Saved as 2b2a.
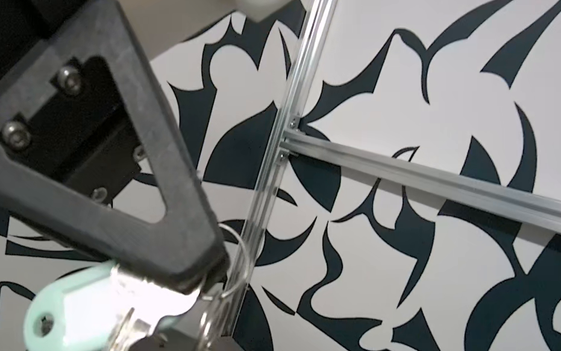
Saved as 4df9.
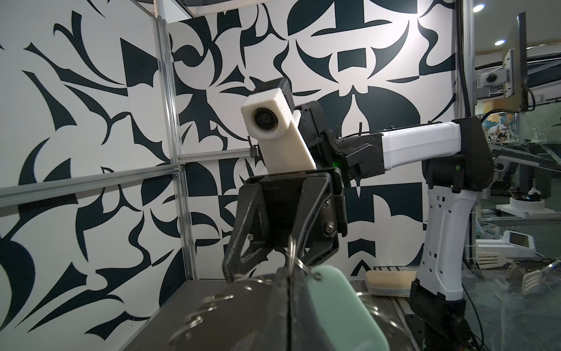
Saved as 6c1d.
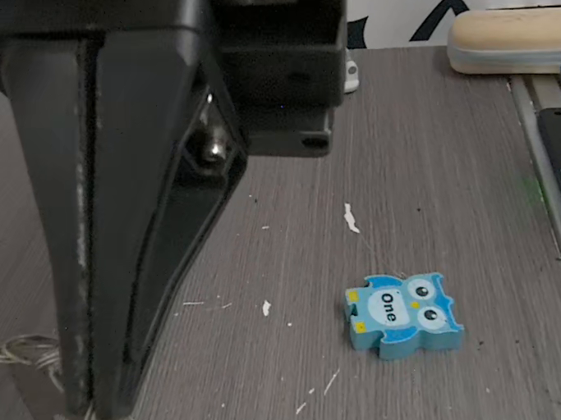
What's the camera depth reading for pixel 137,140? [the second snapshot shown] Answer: Approx. 62.7 cm
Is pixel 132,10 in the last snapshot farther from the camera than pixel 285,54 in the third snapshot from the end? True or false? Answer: False
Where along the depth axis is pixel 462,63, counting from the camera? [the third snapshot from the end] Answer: Approx. 64.3 cm
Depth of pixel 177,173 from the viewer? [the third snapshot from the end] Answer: Approx. 10.1 cm
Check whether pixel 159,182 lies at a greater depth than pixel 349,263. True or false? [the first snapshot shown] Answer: False
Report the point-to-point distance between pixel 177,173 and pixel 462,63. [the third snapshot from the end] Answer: Approx. 61.3 cm
